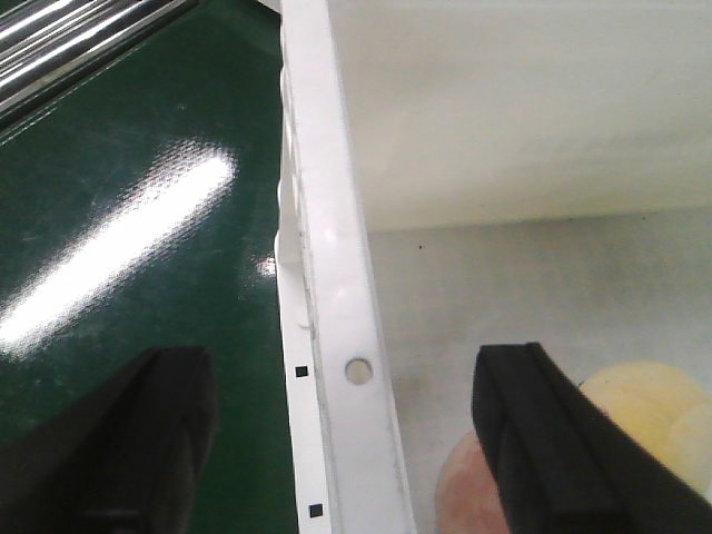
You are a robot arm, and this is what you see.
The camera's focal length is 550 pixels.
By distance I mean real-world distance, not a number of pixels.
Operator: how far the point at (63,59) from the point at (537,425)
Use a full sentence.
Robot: The distance of the point at (63,59) from the point at (537,425) is about 44.5cm.
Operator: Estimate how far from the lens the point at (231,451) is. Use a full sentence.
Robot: The point at (231,451) has a depth from the camera of 32.3cm.
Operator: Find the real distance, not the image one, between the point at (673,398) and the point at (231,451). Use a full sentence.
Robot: In the real scene, the point at (673,398) and the point at (231,451) are separated by 24.8cm, point to point.
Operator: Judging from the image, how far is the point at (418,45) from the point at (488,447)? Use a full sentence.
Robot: The vector from the point at (418,45) to the point at (488,447) has a length of 16.4cm.
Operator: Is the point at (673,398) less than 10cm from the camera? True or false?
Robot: false
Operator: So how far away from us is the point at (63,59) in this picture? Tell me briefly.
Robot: From the lens, the point at (63,59) is about 41.8cm away.
